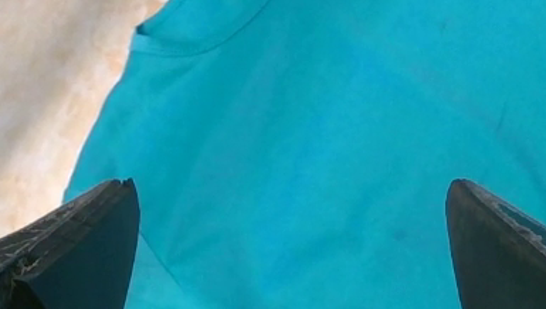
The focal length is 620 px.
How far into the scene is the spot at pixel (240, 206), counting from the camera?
39.3 centimeters.

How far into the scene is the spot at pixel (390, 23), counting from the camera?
39.4 centimeters.

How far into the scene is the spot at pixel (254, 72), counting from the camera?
42.9 centimeters.

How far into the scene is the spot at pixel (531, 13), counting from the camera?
35.3 centimeters.

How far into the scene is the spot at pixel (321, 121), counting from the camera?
39.1 centimeters.

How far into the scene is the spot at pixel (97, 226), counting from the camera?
12.2 centimeters.

